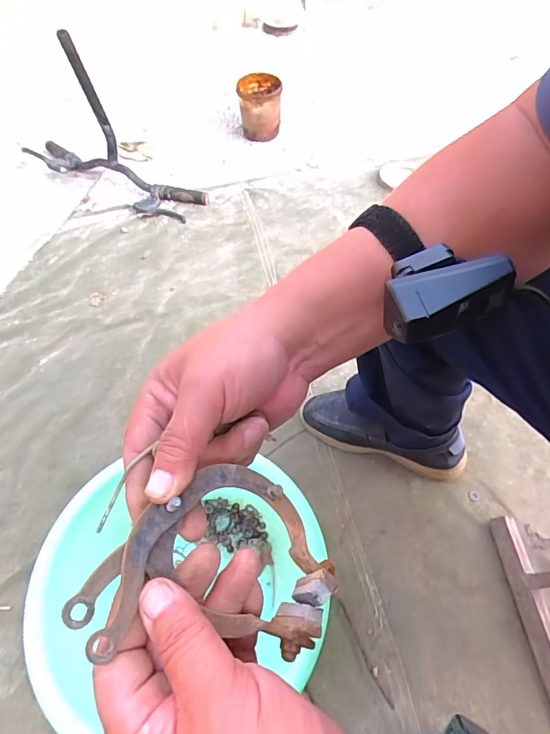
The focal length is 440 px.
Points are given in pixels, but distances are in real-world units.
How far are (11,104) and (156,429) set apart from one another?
4.104ft

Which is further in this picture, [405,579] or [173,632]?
[405,579]

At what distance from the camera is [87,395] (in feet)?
2.599

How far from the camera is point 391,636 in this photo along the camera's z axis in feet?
1.971

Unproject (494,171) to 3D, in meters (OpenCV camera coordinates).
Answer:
(0.125, -0.111, 0.251)

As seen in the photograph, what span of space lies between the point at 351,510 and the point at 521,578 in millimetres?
244

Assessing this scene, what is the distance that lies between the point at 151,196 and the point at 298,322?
3.182 feet

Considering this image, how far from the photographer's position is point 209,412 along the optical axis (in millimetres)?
226

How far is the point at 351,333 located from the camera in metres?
0.271

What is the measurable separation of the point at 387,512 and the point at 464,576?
13.4cm

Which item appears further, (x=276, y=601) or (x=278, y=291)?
(x=276, y=601)

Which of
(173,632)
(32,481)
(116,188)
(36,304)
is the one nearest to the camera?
(173,632)

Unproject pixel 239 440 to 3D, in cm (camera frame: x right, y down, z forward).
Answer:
(-2.0, 4.2, 25.3)

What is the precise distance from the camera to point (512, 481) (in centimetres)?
68.1

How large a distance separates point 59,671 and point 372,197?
108.0cm

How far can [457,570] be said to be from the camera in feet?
2.099

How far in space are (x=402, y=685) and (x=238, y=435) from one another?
1.732 feet

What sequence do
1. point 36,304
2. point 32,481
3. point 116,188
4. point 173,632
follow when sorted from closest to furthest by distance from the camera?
point 173,632, point 32,481, point 36,304, point 116,188

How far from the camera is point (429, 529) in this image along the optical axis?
0.664 meters

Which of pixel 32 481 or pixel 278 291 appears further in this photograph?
pixel 32 481

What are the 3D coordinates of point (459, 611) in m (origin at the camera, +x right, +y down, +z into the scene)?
(0.258, 0.342, 0.617)

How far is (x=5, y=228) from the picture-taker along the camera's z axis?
123.7cm

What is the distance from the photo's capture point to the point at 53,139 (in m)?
1.152
